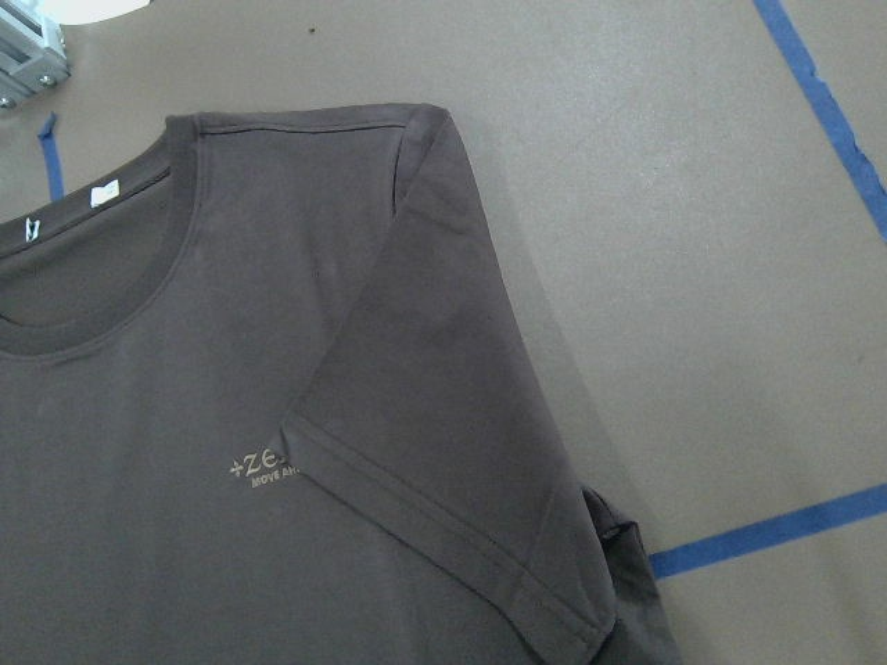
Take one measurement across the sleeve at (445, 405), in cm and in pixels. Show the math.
True size: about 12.6 cm
Edge pixels: (289, 460), (534, 374)
Apparent size = sqrt((534 - 289)^2 + (460 - 374)^2) = 260 px
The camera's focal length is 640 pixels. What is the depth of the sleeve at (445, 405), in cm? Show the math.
Depth = focal length * true size / apparent size = 640 * 12.6 / 260 = 31.0 cm
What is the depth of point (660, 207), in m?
0.295
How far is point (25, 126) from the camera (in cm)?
41.3
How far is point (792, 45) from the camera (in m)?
0.294
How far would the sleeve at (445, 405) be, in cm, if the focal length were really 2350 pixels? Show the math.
Depth = focal length * true size / apparent size = 2350 * 12.6 / 260 = 113.9 cm
